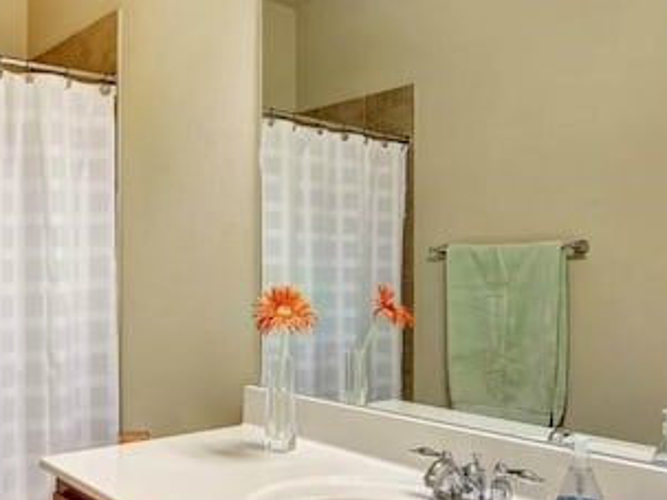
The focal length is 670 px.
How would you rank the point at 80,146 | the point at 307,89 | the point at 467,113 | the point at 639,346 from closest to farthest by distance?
the point at 639,346, the point at 467,113, the point at 307,89, the point at 80,146

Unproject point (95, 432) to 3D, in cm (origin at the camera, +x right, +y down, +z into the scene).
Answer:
(-73, 55, 196)

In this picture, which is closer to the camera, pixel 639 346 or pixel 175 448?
pixel 639 346

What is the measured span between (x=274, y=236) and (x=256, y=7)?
0.54m

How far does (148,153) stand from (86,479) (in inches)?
40.5

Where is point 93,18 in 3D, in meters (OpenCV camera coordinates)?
(-0.79, -0.75, 2.11)

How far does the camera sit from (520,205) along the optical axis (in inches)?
48.4

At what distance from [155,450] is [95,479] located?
215 millimetres

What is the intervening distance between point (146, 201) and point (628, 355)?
4.28ft

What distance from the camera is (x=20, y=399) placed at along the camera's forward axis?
181 cm

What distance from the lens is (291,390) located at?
4.52 ft

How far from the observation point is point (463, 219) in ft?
4.30

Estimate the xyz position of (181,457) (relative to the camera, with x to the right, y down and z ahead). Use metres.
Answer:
(-0.30, 0.41, 1.30)

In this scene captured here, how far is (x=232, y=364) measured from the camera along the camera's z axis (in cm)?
163

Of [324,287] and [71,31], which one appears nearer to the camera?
[324,287]

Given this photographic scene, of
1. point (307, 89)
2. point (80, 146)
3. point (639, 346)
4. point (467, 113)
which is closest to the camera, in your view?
point (639, 346)

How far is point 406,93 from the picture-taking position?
1.41m

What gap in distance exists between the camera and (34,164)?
1.86 metres

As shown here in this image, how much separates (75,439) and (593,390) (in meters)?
1.45

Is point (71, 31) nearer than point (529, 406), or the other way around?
point (529, 406)

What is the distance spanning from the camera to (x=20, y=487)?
1.81m

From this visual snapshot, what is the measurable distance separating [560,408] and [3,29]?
2.38 m

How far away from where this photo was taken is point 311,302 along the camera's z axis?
59.9 inches
